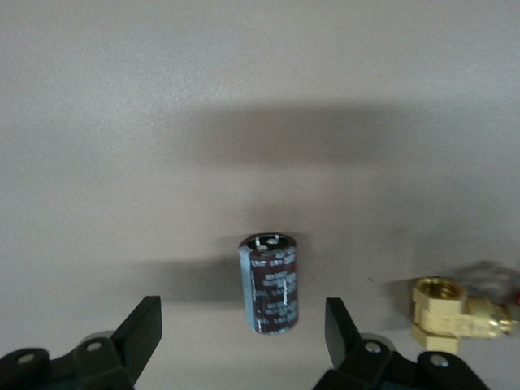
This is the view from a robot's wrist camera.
In image pixel coordinates, with x growing rightward, does the capacitor have a smaller x value than the brass fitting?
Answer: yes
If the two objects switched spots, which would shift right in the camera's view, the brass fitting or the capacitor?
Answer: the capacitor
